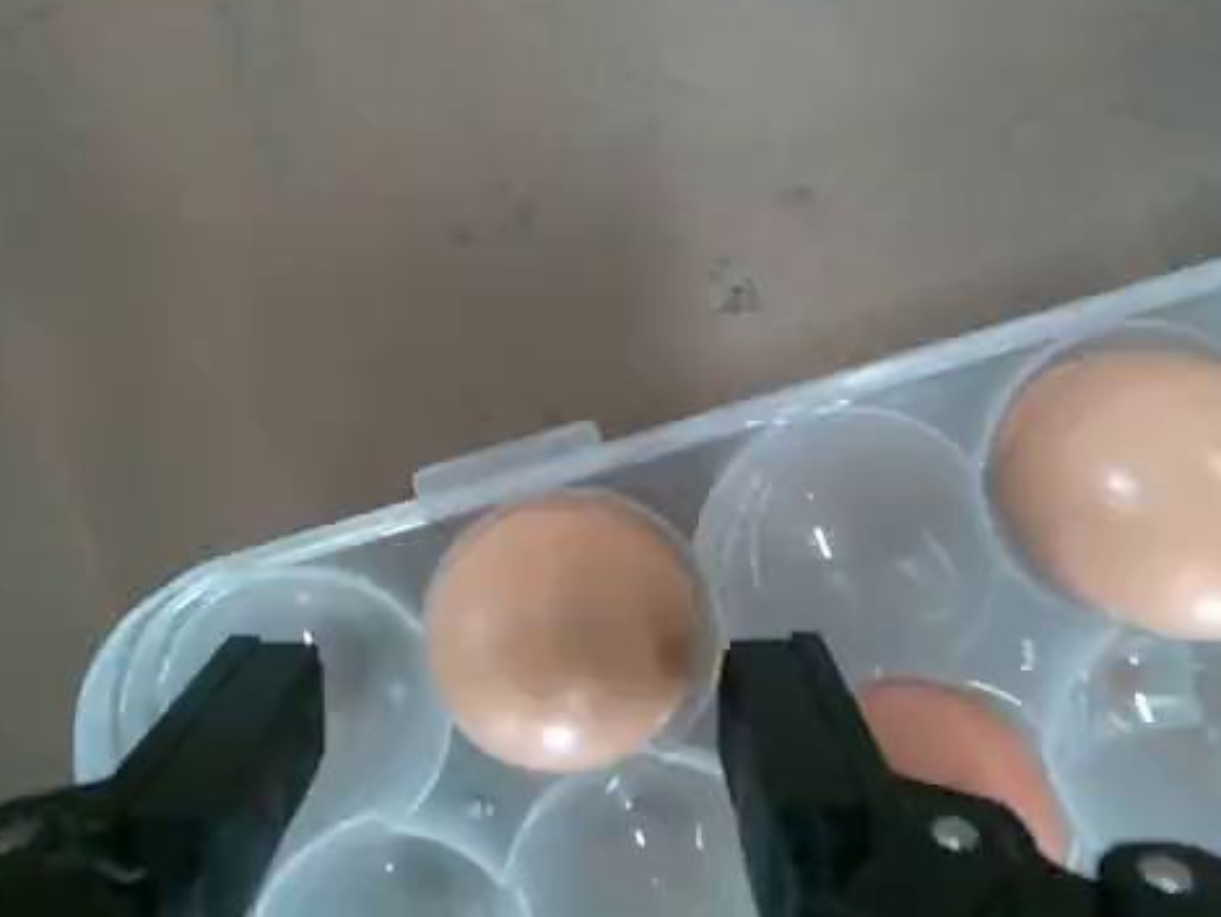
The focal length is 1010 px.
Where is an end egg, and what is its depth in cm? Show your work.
Pixel: (565, 629)
Edge pixels: (429, 666), (704, 597)
Size in pixels = sqrt((704 - 429)^2 + (666 - 597)^2) = 284 px
True size: about 4.4 cm
Distance = focal length * true size / size in pixels = 1010 * 4.4 / 284 = 15.6 cm
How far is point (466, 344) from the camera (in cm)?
19.0
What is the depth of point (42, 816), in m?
0.092
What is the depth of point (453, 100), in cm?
18.7
